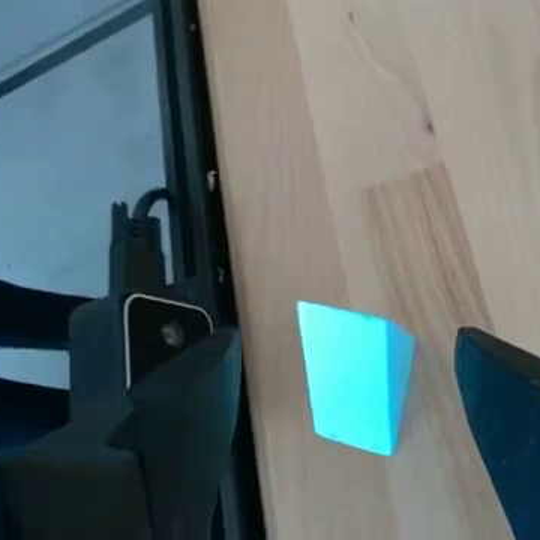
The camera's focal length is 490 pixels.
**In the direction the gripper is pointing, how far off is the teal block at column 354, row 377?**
3.7cm

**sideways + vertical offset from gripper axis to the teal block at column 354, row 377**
right 0.3cm, down 3.1cm

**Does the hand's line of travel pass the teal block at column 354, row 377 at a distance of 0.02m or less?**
nope

